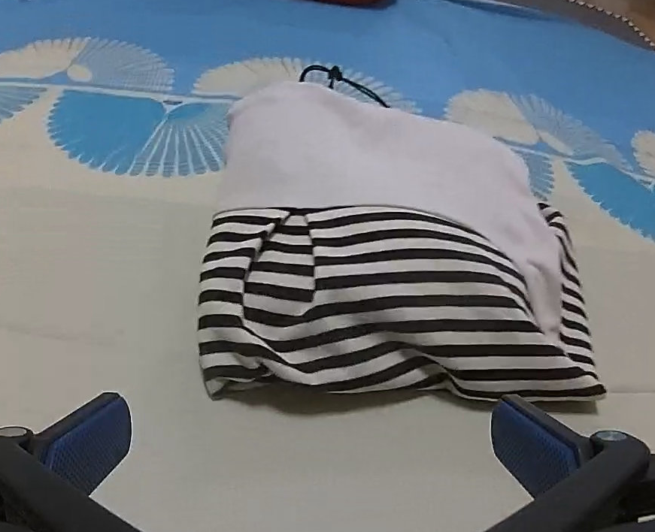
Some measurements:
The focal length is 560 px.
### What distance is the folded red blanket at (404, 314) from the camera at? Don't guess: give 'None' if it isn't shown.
None

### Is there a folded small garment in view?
yep

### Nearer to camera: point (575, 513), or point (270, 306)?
Point (575, 513), by the look of it.

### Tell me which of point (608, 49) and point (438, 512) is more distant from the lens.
My answer is point (608, 49).

